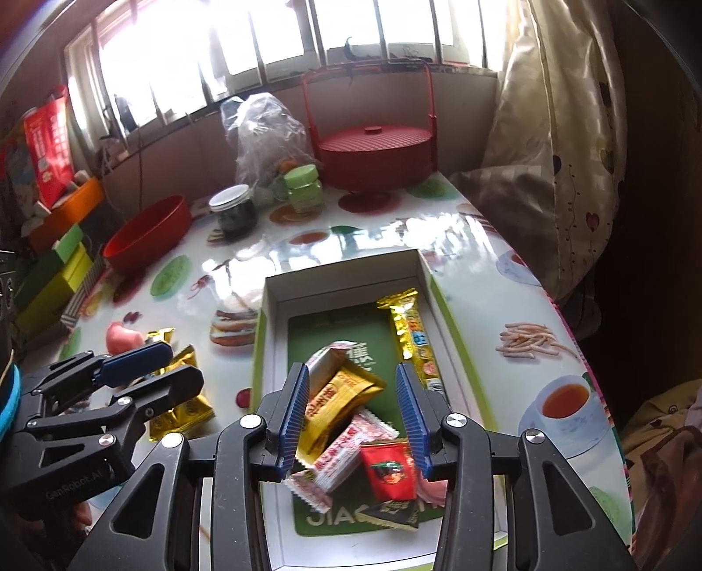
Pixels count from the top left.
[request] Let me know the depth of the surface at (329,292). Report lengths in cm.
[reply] 26.5 cm
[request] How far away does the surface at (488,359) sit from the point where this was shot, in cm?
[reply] 19.2 cm
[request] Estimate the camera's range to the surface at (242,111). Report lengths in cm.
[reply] 36.6 cm
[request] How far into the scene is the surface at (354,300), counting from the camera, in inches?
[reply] 10.0 in
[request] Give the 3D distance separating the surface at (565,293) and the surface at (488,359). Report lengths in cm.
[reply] 44.2 cm
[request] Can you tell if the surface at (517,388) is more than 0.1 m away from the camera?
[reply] yes
